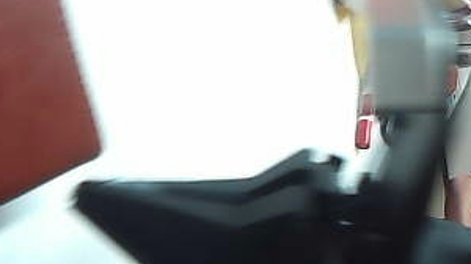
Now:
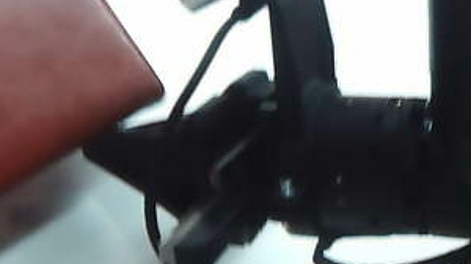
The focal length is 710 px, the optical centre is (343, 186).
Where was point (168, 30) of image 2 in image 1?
[90, 31]
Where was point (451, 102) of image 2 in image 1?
moved
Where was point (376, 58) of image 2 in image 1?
[264, 101]
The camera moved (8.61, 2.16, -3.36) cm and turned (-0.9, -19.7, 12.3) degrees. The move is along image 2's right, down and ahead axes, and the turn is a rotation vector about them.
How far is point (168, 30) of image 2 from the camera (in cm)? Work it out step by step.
In image 1: (90, 31)
Lens distortion: small
Without the rotation = (90, 31) rotated by (0.9, 19.7, -12.3) degrees = (316, 58)
Disparity in x = 316 - 168 = 148 px
Pixels from centre = 316 - 343 = -27 px
Depth = (focal length * move right - pixels from centre * move ahead) / disparity = (710 * 8.61 - (-27) * (-3.36)) / 148 = (6113.1 - 90.72) / 148 = 6022.38 / 148 = 40.7 cm
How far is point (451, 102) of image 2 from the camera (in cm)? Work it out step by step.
In image 1: it moved, so can't triangulate
Estimated depth ≈ 23.8 cm
